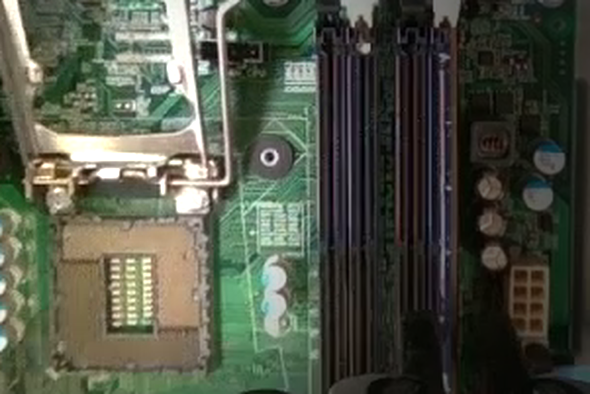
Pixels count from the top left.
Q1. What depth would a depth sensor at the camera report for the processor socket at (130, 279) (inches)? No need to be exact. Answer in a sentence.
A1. Looking through the camera, the processor socket at (130, 279) is about 8 inches away.

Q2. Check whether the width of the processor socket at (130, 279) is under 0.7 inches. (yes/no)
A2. no

